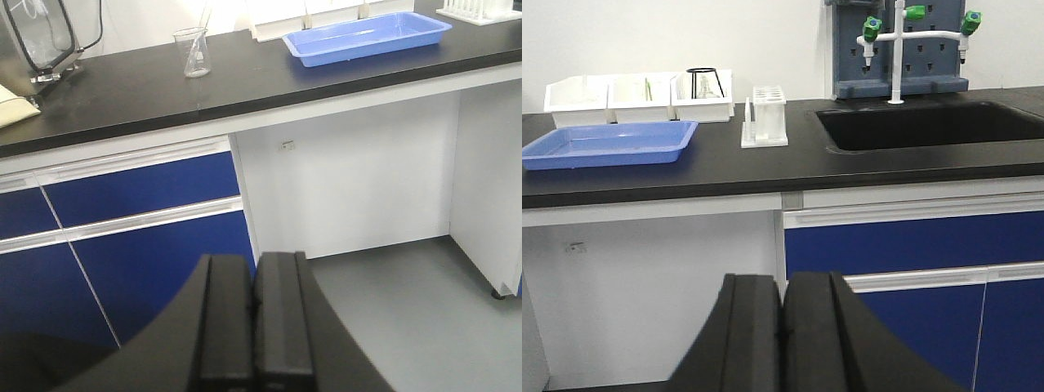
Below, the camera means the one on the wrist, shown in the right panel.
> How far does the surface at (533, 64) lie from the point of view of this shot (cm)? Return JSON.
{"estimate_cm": 141}
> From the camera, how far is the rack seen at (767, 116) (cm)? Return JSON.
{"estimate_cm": 98}
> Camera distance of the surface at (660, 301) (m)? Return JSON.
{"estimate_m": 1.29}
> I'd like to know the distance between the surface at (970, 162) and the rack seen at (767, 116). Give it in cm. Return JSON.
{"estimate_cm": 41}
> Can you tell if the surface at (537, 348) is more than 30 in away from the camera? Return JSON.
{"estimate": true}
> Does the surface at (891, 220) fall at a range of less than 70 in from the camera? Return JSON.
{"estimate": true}
